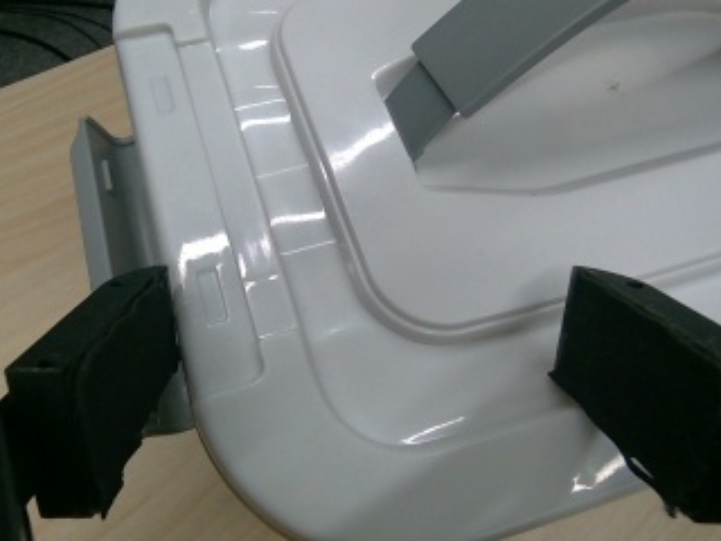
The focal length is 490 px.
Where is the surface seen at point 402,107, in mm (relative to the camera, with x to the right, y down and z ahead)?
(12, -48, 144)

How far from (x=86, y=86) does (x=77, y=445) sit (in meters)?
0.283

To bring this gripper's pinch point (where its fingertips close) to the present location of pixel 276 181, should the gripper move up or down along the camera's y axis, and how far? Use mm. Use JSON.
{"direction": "up", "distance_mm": 30}

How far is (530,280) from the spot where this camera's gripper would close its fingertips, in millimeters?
39

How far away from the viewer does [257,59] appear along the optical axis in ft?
0.490

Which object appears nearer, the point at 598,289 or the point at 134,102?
the point at 598,289

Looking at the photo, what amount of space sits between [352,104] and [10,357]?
0.633ft

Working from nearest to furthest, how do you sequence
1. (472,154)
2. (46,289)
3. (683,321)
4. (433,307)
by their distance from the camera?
(683,321) → (433,307) → (472,154) → (46,289)

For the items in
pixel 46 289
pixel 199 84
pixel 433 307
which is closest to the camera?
pixel 433 307

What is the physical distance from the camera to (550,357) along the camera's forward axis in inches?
4.12

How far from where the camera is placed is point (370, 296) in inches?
4.25

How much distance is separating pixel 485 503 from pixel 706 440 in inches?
1.48

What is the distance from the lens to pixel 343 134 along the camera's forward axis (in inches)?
5.34

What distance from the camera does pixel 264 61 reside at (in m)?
0.150

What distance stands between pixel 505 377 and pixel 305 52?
11.3cm

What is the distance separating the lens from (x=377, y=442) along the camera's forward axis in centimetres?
9.2

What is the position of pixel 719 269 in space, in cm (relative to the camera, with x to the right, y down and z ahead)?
(9.1, 0.0, 13.0)

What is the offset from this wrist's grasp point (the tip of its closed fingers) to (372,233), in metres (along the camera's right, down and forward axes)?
(0.002, -0.016, 0.003)

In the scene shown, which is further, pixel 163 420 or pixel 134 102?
pixel 134 102

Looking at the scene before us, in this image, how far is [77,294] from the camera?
8.92 inches

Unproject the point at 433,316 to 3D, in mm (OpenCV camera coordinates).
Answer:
(15, 10, 107)

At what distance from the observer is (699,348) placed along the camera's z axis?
0.231ft

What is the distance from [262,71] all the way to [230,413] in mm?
106

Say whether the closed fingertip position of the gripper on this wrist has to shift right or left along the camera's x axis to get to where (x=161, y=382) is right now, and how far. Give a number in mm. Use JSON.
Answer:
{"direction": "left", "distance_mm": 37}

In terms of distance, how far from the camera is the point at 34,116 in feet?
0.874

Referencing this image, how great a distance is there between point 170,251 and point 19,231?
7.65 inches

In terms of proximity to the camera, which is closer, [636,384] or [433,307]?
[636,384]
